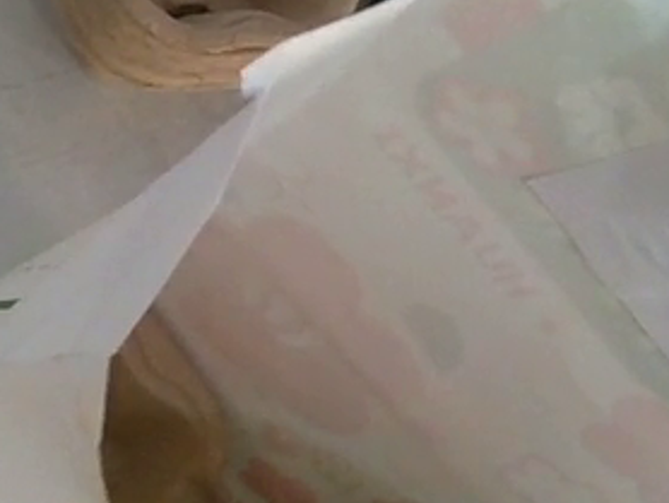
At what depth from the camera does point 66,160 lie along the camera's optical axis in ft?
1.18

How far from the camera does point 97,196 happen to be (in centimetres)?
36.5

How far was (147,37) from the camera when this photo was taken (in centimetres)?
30.6

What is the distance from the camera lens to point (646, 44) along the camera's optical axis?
156 mm

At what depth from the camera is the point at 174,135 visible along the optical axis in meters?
0.39

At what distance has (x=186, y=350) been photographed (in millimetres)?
320

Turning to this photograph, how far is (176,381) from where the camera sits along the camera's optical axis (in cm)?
32.2

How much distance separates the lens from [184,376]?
1.059 feet

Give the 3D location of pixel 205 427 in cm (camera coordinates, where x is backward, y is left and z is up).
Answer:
(-32.5, 4.5, -6.1)

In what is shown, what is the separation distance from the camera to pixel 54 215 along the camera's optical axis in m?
0.35
